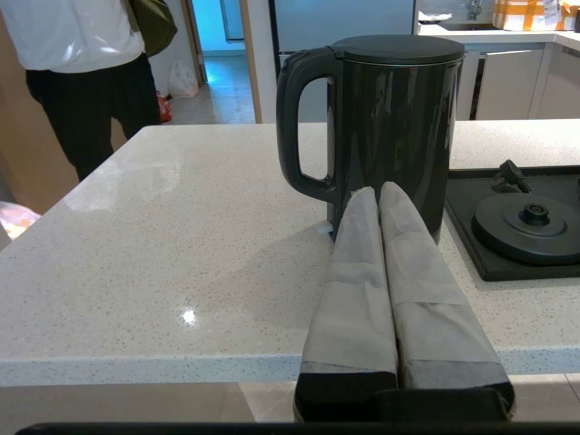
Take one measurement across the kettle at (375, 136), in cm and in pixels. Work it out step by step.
True span ≈ 17.3 cm
Edges: (276, 136), (452, 136)
Apparent span = 452 - 276 = 176 px
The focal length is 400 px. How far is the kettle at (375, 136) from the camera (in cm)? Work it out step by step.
Depth = focal length * true span / apparent span = 400 * 17.3 / 176 = 39.3 cm
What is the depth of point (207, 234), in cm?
51.7
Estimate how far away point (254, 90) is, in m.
2.117
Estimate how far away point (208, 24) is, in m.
5.508
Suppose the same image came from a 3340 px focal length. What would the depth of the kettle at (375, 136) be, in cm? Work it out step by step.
Depth = focal length * true span / apparent span = 3340 * 17.3 / 176 = 328.3 cm
